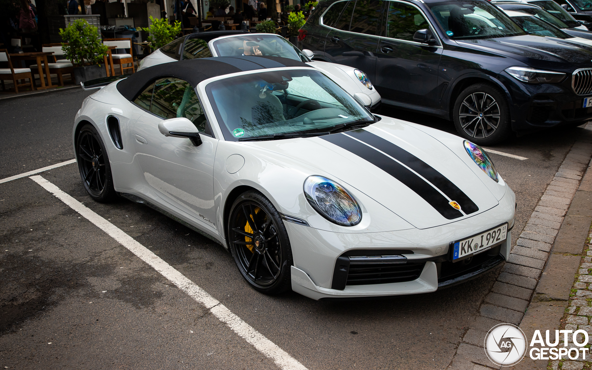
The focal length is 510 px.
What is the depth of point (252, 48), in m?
7.31
